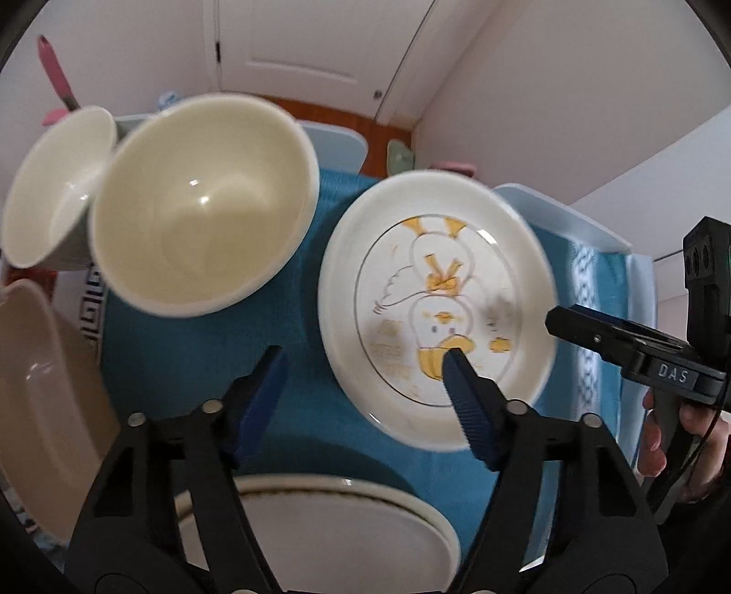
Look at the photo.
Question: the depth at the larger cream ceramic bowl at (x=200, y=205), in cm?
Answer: 14.7 centimetres

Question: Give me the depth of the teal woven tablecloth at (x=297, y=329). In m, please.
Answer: 0.162 metres

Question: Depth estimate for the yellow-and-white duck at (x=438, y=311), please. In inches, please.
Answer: 7.2 inches

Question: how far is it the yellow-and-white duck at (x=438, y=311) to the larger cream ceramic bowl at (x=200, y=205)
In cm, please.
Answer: 17.1 centimetres

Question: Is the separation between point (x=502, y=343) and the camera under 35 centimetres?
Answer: yes

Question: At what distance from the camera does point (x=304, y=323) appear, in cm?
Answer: 16.4 centimetres

